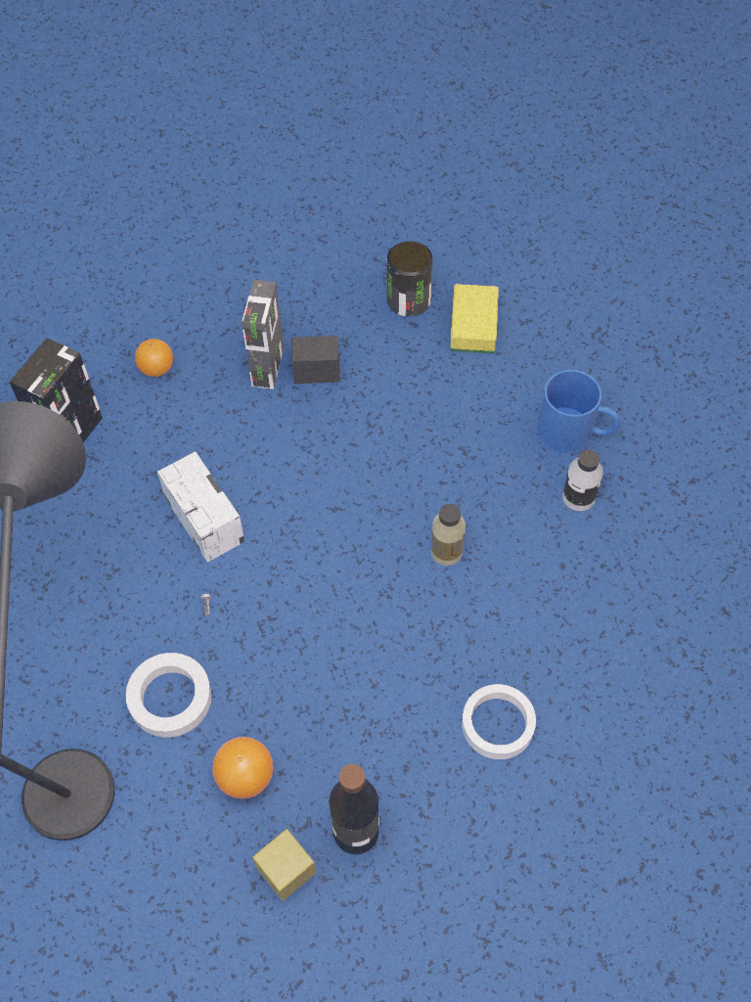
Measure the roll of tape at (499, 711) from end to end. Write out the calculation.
Real size ≈ 10.2 cm
Opposite edges: (499, 685), (499, 758)
Apparent size = 758 − 685 = 73 px
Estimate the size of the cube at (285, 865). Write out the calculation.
Real size ≈ 6.6 cm
Opposite edges: (268, 844), (301, 885)
Apparent size = √((301 − 268)² + (885 − 844)²) = 53 px
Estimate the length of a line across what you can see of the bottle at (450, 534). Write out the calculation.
Real size ≈ 4.5 cm
Opposite edges: (432, 533), (464, 535)
Apparent size = √((464 − 432)² + (535 − 533)²) = 32 px
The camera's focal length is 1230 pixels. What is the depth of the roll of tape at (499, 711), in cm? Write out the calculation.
Depth = focal length × real size ÷ apparent size = 1230 × 10.2 ÷ 73 = 171.9 cm
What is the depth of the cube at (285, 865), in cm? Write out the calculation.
Depth = focal length × real size ÷ apparent size = 1230 × 6.6 ÷ 53 = 153.2 cm
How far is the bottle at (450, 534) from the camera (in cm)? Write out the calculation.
Depth = focal length × real size ÷ apparent size = 1230 × 4.5 ÷ 32 = 173.0 cm
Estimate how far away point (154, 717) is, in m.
1.679
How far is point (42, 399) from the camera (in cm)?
177.7
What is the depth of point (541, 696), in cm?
171.6
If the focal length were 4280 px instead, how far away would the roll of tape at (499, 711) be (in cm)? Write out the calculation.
Depth = focal length × real size ÷ apparent size = 4280 × 10.2 ÷ 73 = 598.0 cm
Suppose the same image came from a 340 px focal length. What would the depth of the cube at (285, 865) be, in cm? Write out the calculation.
Depth = focal length × real size ÷ apparent size = 340 × 6.6 ÷ 53 = 42.3 cm
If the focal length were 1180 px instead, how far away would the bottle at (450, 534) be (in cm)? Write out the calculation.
Depth = focal length × real size ÷ apparent size = 1180 × 4.5 ÷ 32 = 165.9 cm
